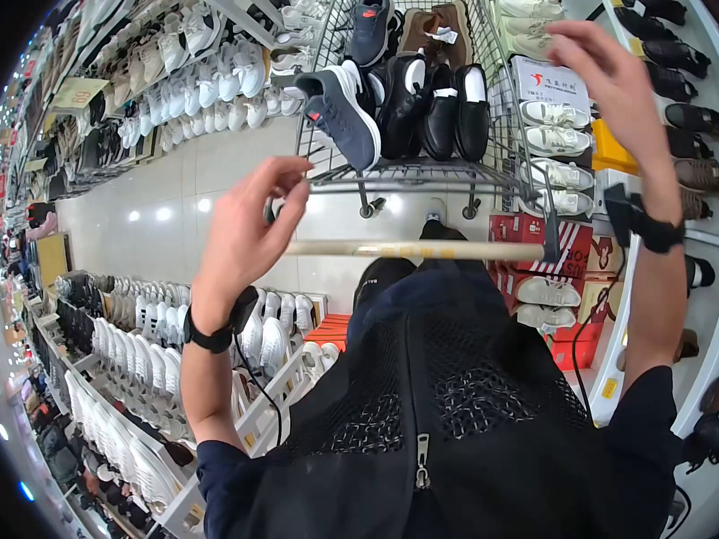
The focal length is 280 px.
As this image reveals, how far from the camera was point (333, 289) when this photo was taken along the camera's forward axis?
1.583m

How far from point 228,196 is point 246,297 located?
0.129 meters

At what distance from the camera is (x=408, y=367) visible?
232 mm

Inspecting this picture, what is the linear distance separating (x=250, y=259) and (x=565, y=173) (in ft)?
3.041

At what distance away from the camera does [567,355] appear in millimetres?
1058

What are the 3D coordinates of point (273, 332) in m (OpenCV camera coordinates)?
(-0.365, 0.261, 1.104)

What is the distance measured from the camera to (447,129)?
60.2cm

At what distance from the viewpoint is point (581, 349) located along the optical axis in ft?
3.397

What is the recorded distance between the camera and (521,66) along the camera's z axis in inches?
27.93

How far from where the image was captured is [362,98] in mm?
518

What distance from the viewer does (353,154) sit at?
0.531m

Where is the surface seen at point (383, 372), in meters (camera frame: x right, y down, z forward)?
(0.022, 0.100, 0.255)

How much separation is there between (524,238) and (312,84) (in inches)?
32.52

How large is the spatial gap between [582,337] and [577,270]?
18.49 inches

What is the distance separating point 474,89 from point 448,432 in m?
0.680

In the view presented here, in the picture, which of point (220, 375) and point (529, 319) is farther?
point (529, 319)

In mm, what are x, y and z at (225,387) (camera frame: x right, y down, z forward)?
(-182, 155, 314)

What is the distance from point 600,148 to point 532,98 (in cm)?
32.2

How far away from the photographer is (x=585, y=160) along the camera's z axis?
713 millimetres
